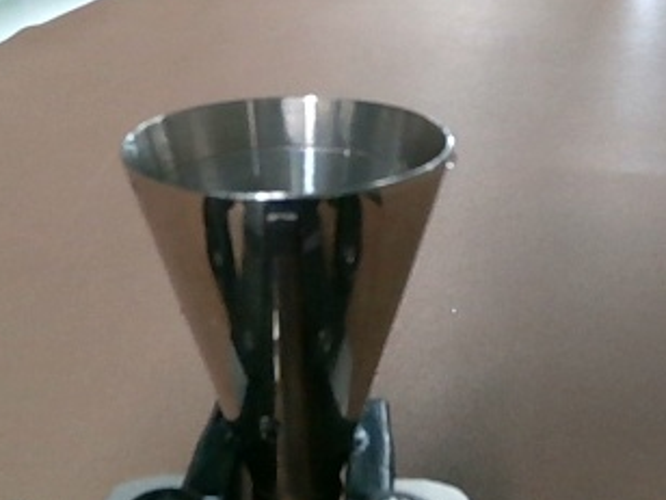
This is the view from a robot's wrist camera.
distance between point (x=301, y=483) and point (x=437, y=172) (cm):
5.4
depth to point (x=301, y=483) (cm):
13.5
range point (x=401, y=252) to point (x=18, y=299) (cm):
26.8
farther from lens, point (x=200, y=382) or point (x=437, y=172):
point (x=200, y=382)
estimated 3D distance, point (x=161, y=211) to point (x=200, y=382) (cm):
19.5
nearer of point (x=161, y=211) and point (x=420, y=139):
point (x=161, y=211)
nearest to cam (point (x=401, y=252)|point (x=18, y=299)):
point (x=401, y=252)
